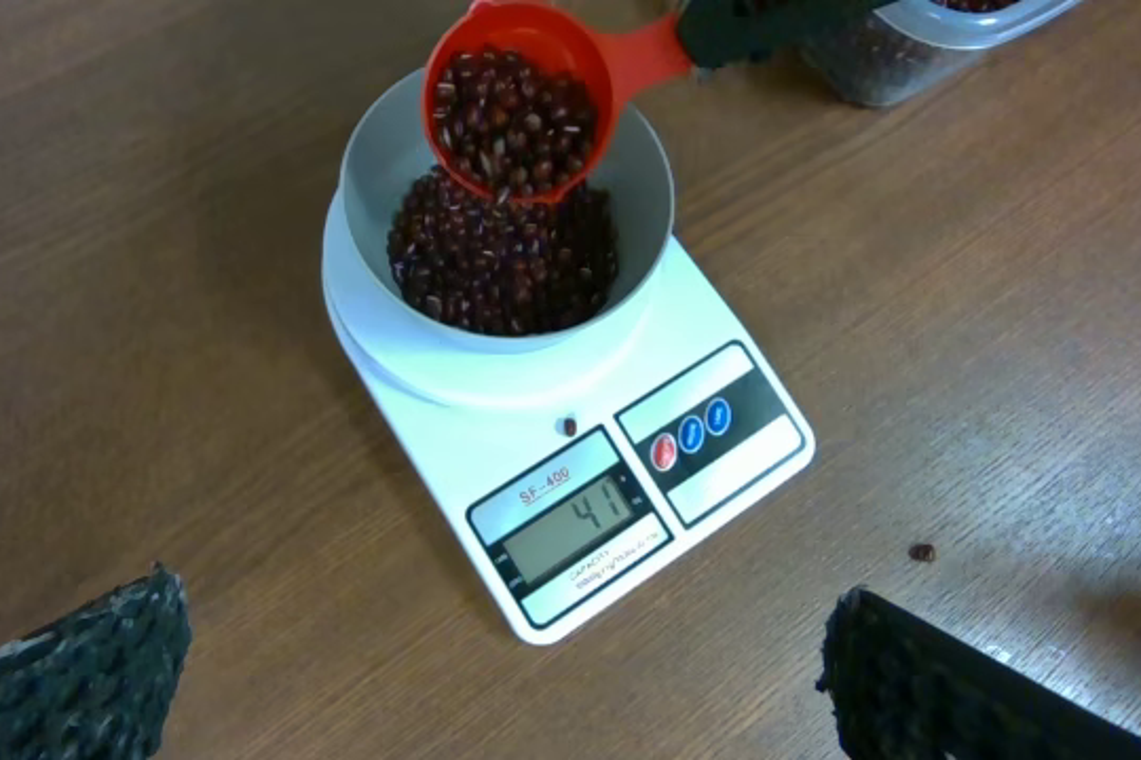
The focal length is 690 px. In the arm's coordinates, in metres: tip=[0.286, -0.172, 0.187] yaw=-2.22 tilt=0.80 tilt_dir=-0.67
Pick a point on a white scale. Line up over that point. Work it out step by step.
White scale: pixel (575, 509)
Where the gripper would land: (499, 625)
Gap right in the image ≈ 0.030 m
Gap up in the image ≈ 0.045 m
Image right, in the arm's axes = (cos(yaw), sin(yaw)) = (cos(-2.22), sin(-2.22)) = (-0.605, -0.797)
Image up, in the arm's axes = (-sin(yaw), cos(yaw)) = (0.797, -0.605)
Move = gap right · image right + gap up · image up = 0.030 · (-0.605, -0.797) + 0.045 · (0.797, -0.605) = (0.018, -0.051) m
Goal = tip + move = (0.286, -0.172) + (0.018, -0.051) = (0.304, -0.223) m
Length of the move = √(0.018² + (-0.051)²) = 0.054 m
Lined up before moving (within 0.02 m)? 0.054 ≥ 0.02, so no
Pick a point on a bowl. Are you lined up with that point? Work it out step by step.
Bowl: pixel (387, 157)
Where the gripper would land: (499, 625)
Gap right in the image ≈ -0.048 m
Gap up in the image ≈ 0.172 m
Image right, in the arm's axes = (cos(yaw), sin(yaw)) = (cos(-2.22), sin(-2.22)) = (-0.605, -0.797)
Image up, in the arm's axes = (-sin(yaw), cos(yaw)) = (0.797, -0.605)
Move = gap right · image right + gap up · image up = -0.048 · (-0.605, -0.797) + 0.172 · (0.797, -0.605) = (0.166, -0.066) m
Goal = tip + move = (0.286, -0.172) + (0.166, -0.066) = (0.452, -0.238) m
Length of the move = √(0.166² + (-0.066)²) = 0.179 m
Lined up (within 0.02 m)? 0.179 ≥ 0.02, so no
